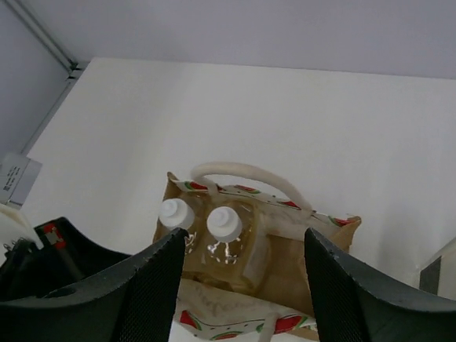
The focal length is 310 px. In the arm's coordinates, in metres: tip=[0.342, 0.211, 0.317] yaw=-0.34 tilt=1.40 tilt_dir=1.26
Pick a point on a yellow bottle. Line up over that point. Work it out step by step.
Yellow bottle: at (236, 243)
Going straight down, the gripper lands at: (282, 305)
Offset right in the picture ≈ -0.037 m
Offset up in the picture ≈ 0.050 m
Picture right, in the arm's axes = (cos(yaw), sin(yaw)) = (cos(-0.34), sin(-0.34)) = (0.943, -0.333)
Picture up, in the arm's axes = (-sin(yaw), cos(yaw)) = (0.333, 0.943)
Move = offset right × picture right + offset up × picture up = -0.037 × (0.943, -0.333) + 0.050 × (0.333, 0.943) = (-0.018, 0.059) m
Goal = tip + move = (0.342, 0.211) + (-0.018, 0.059) = (0.324, 0.270) m
Length of the move = √((-0.018)² + 0.059²) = 0.062 m
Lined up already (within 0.02 m)? 0.062 ≥ 0.02, so no
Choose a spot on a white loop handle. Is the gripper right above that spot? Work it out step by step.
White loop handle: at (234, 169)
Going straight down, the gripper lands at: (282, 305)
Offset right in the picture ≈ -0.017 m
Offset up in the picture ≈ 0.068 m
Picture right, in the arm's axes = (cos(yaw), sin(yaw)) = (cos(-0.34), sin(-0.34)) = (0.943, -0.333)
Picture up, in the arm's axes = (-sin(yaw), cos(yaw)) = (0.333, 0.943)
Move = offset right × picture right + offset up × picture up = -0.017 × (0.943, -0.333) + 0.068 × (0.333, 0.943) = (0.007, 0.070) m
Goal = tip + move = (0.342, 0.211) + (0.007, 0.070) = (0.349, 0.281) m
Length of the move = √(0.007² + 0.070²) = 0.070 m
Lined up (within 0.02 m)? 0.070 ≥ 0.02, so no
